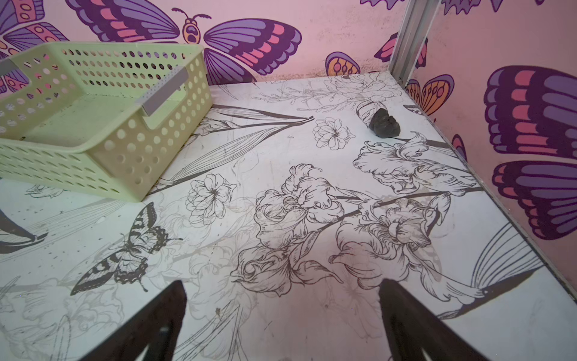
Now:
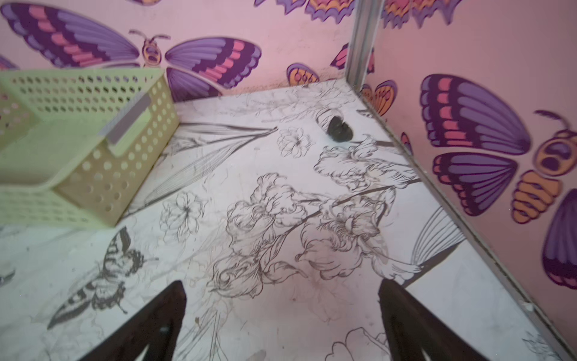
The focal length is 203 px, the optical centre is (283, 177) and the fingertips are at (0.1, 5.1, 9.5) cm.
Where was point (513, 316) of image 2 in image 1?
out of view
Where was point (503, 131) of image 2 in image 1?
out of view
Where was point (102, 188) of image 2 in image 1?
[133, 159]
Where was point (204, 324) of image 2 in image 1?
[225, 317]
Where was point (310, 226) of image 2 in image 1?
[347, 226]
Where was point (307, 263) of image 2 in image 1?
[342, 267]
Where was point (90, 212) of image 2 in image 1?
[120, 182]
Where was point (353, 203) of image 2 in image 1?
[399, 206]
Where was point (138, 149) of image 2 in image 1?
[171, 125]
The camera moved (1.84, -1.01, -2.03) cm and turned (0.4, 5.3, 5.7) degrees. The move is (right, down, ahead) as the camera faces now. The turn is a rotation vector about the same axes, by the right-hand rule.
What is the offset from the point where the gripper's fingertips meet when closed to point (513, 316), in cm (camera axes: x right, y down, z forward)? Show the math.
Same point in image 1: out of view, so can't triangulate
Depth ≈ 16.5 cm
Right of the camera ≈ 18.8 cm
Down from the camera ≈ 10.5 cm
From the fingertips = (right, down, depth) − fingertips = (18.8, 10.5, 16.5) − (0.1, 5.1, 9.5) = (18.7, 5.4, 7.0) cm
Between the fingers? no
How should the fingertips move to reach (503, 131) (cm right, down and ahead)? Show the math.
Same point in image 1: out of view, so can't triangulate
Depth ≈ 20.6 cm
Right of the camera ≈ 22.5 cm
Down from the camera ≈ -4.4 cm
From the fingertips = (right, down, depth) − fingertips = (22.5, -4.4, 20.6) − (0.1, 5.1, 9.5) = (22.4, -9.5, 11.1) cm
Between the fingers? no
